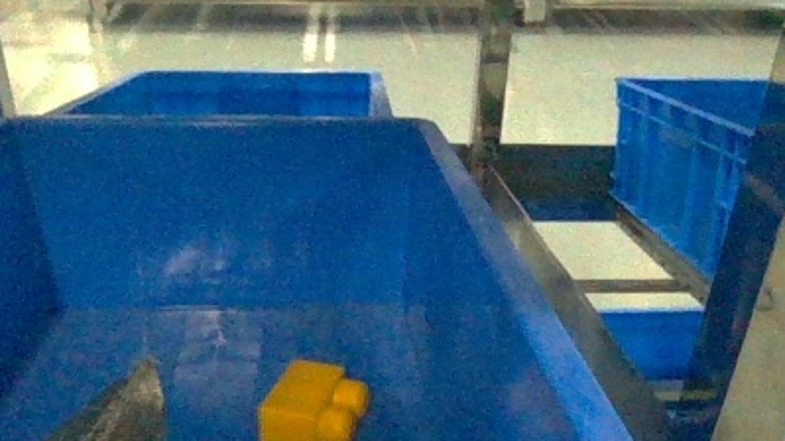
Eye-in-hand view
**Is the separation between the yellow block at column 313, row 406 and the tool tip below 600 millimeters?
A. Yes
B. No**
A.

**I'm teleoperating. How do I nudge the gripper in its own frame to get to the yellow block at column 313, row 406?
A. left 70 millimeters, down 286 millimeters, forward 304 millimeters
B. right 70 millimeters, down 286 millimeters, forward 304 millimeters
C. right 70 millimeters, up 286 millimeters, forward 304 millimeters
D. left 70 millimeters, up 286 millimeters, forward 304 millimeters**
A.

